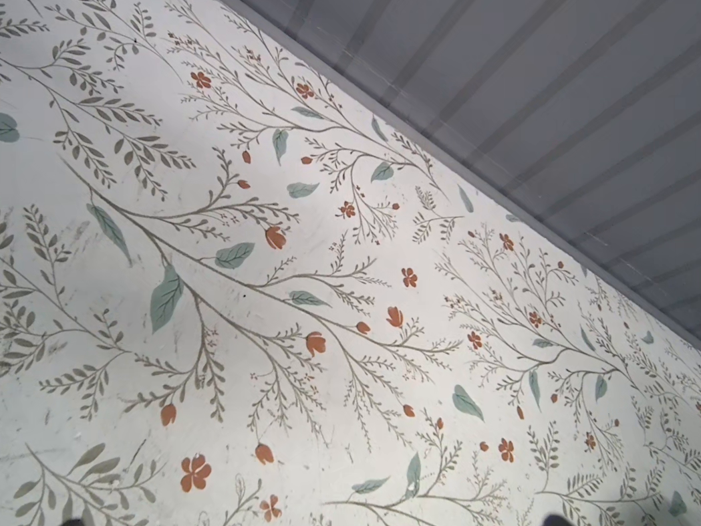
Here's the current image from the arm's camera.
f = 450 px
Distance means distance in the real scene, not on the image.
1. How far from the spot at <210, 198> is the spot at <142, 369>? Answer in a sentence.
The direct distance between the spot at <142, 369> and the spot at <210, 198> works out to 117mm.
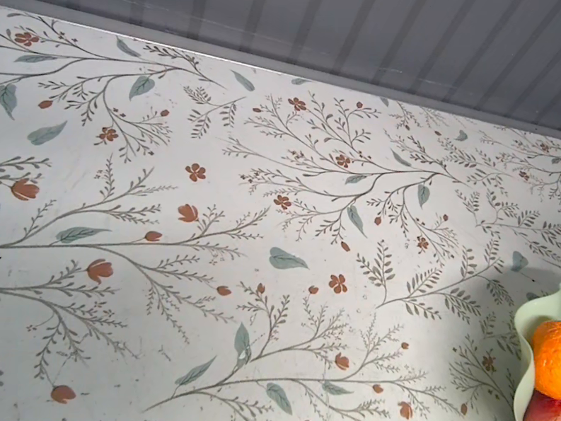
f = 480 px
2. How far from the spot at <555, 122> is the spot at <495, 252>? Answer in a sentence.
The direct distance between the spot at <495, 252> and the spot at <555, 122> works out to 349mm.
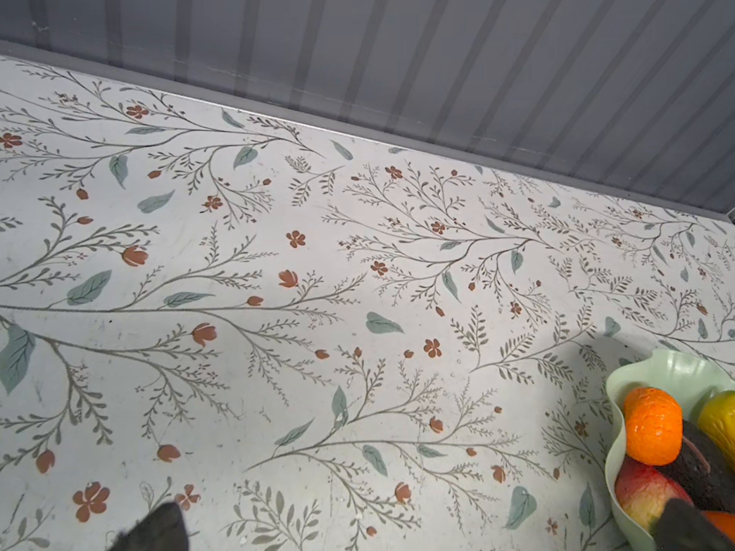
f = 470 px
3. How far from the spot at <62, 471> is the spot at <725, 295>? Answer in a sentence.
The direct distance between the spot at <725, 295> and the spot at <62, 471> works out to 707mm.
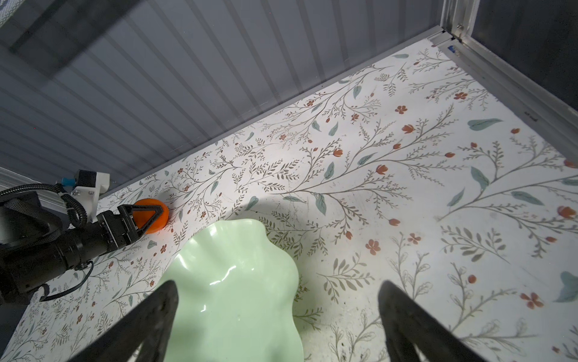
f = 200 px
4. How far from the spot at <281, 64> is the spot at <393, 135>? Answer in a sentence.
The direct distance between the spot at <393, 135> and the spot at <281, 64> works out to 271mm.
